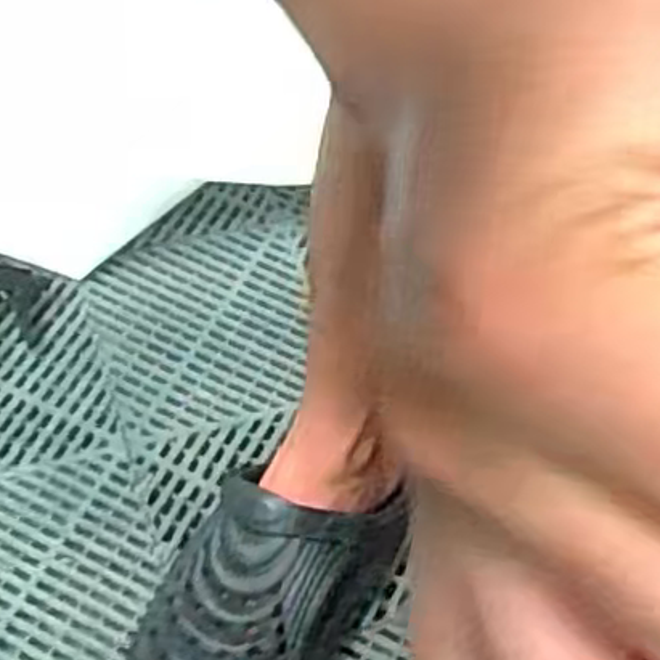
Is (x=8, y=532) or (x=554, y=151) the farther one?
(x=8, y=532)

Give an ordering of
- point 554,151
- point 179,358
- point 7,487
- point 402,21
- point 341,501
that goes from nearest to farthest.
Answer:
point 554,151 → point 402,21 → point 341,501 → point 7,487 → point 179,358

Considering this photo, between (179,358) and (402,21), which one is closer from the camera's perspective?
(402,21)

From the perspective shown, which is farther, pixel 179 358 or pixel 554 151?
pixel 179 358

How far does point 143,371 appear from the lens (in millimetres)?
936

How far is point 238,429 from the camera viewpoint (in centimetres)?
91.8

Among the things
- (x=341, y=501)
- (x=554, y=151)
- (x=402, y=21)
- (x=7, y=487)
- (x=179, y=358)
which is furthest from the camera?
(x=179, y=358)

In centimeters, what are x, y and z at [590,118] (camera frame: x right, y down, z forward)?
(3.3, -2.7, 14.4)

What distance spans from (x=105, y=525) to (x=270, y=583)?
0.169 meters

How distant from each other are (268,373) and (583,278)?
817mm

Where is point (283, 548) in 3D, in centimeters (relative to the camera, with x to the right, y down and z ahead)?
(-3.2, 14.9, 75.6)

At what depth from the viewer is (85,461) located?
886 millimetres

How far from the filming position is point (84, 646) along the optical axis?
2.602ft

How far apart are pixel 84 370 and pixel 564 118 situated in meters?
0.823

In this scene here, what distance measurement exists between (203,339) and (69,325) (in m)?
0.117

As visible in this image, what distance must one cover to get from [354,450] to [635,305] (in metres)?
0.644

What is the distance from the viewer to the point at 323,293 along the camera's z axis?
0.678 meters

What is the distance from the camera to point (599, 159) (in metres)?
0.141

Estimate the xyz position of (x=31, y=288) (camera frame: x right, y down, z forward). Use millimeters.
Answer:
(-260, -36, 954)

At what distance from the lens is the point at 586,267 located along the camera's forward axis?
0.134 metres

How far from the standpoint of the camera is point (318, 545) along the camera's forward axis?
0.769 meters

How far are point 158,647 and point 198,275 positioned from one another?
1.243 feet

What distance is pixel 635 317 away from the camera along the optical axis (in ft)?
0.428
